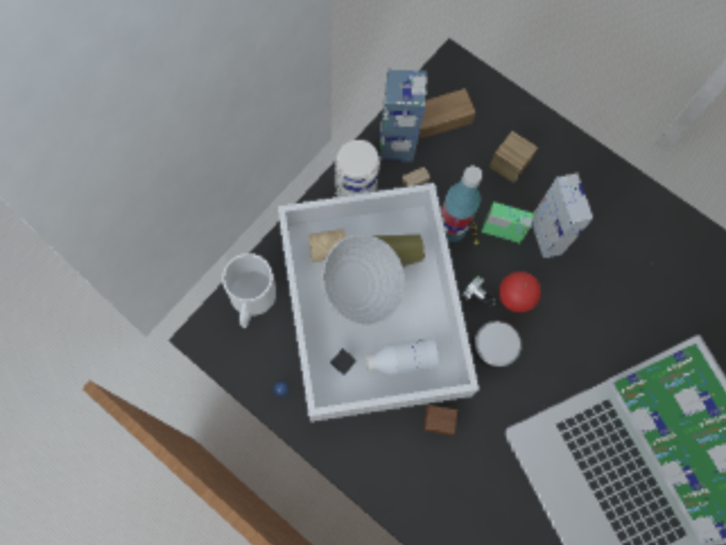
### What's the camera's distance to the jar at (356, 168), in feet?
4.4 feet

### How far off is the laptop at (654, 469) from whoever took this picture, in feet?
4.3 feet

### Give me the direct distance from the jar at (356, 168) to the bottle at (462, 204). Give it in feet.
0.7 feet

### the depth at the point at (702, 394), in feet?
4.0 feet

### Estimate the distance from the camera to the bottle at (462, 204). Give it in feet.
4.2 feet

### In this picture, how far from the camera is the point at (661, 457), in feet?
4.2 feet

### If I'm looking through this camera, how far away is the point at (557, 234), in feet?
4.4 feet

### Determine the additional camera distance of the point at (668, 98) over the point at (369, 204). Give it in feet.
3.7 feet

